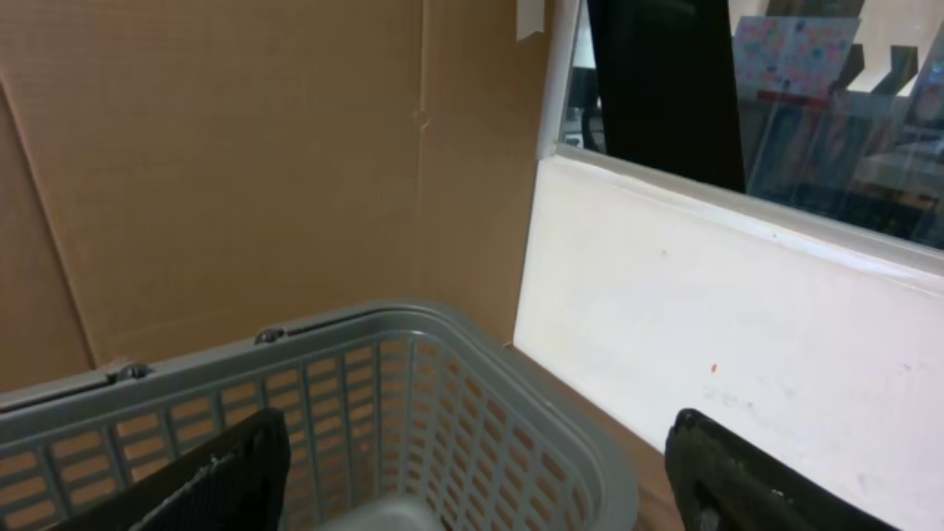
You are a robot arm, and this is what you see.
The forward offset of the grey basket @ [431, 425] from the gripper's fingertips along the gripper's pointing direction is 12 inches.
Laterally, the grey basket @ [431, 425] lies away from the gripper tips by 2 inches to the left.
